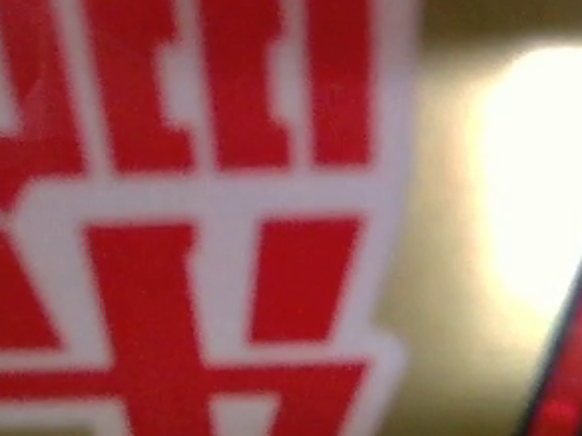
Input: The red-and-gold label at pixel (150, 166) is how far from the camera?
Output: Its depth is about 4.1 cm.
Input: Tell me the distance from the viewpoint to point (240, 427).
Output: Somewhere near 5.2 cm.
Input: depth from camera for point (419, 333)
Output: That's 4.8 cm.
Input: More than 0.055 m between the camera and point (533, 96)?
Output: no
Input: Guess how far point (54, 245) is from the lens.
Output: That's 4.4 cm.
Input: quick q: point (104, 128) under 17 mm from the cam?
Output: no
